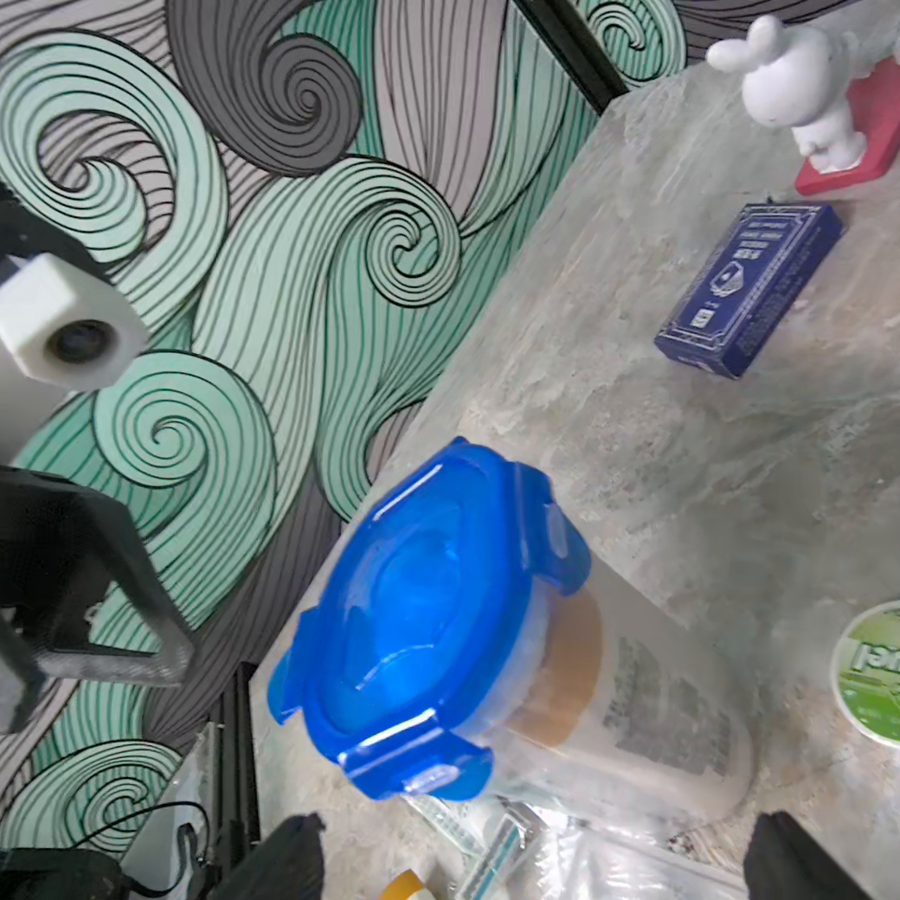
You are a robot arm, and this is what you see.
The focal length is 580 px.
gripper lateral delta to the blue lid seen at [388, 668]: 0.03 m to the left.
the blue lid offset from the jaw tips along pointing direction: 0.05 m.
